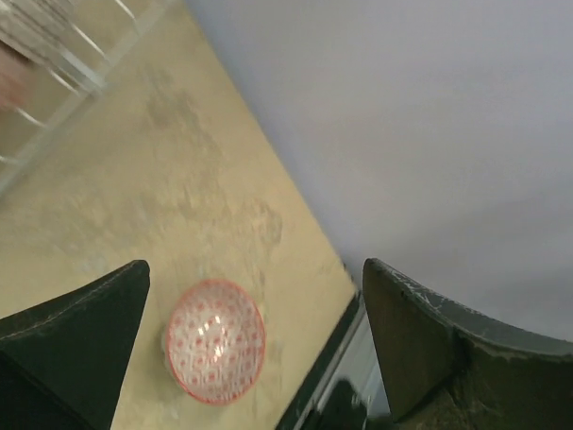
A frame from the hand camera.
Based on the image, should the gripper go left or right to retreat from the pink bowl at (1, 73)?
right
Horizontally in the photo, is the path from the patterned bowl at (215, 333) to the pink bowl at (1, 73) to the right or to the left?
left
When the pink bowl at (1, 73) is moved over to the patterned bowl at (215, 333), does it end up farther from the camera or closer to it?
farther
